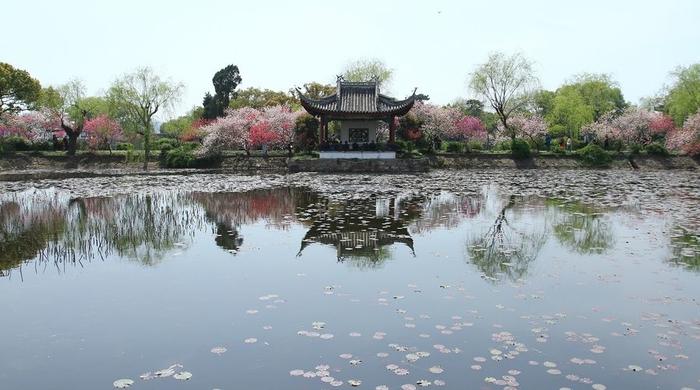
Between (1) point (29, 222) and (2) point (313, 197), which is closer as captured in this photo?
(1) point (29, 222)

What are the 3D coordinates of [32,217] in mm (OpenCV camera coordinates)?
(-8591, 609, 14680)

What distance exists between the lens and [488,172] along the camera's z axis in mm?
36594

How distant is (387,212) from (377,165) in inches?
809

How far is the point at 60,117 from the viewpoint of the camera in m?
45.2

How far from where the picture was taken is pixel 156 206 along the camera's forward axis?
56.3 ft

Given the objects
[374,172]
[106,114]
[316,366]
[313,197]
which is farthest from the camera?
[106,114]

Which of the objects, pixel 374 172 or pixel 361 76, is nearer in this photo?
pixel 374 172

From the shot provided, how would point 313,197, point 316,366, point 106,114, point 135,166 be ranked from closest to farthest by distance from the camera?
point 316,366, point 313,197, point 135,166, point 106,114

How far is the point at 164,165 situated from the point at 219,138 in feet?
15.6

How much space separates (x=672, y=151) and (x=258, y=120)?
33202mm

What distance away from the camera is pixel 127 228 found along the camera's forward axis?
510 inches

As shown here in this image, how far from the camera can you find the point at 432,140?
4519cm

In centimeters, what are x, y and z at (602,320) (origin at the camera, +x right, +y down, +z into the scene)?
(298, 148, 641)

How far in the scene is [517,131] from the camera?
49281mm

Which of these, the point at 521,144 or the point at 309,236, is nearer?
the point at 309,236

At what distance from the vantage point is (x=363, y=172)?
35.2m

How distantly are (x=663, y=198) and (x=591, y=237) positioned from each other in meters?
9.59

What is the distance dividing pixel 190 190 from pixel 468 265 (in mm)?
15997

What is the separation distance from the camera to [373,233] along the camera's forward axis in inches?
480

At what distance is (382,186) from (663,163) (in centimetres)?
2757

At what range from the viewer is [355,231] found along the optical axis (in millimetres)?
12500

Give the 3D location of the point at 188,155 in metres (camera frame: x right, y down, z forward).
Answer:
(-12.46, -3.05, 41.84)
